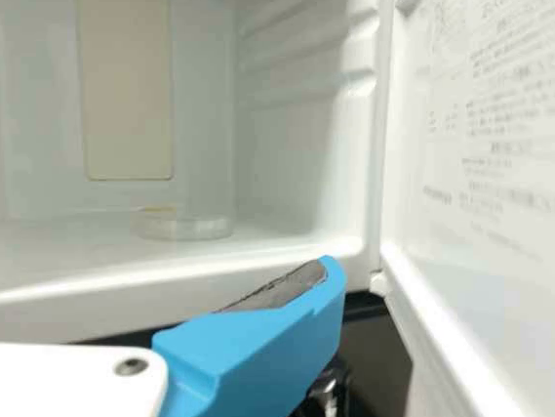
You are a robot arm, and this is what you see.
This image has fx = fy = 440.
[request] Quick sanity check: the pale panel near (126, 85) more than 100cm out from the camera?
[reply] no
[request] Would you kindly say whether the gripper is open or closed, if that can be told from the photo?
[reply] It can't be told for certain
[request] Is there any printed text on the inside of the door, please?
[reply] Yes, there is
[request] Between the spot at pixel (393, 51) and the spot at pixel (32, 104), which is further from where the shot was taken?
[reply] the spot at pixel (32, 104)
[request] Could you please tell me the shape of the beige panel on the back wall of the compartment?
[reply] Rectangular with rounded corners
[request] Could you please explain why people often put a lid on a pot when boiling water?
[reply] A lid traps heat and steam, so the water boils faster and less energy is used.
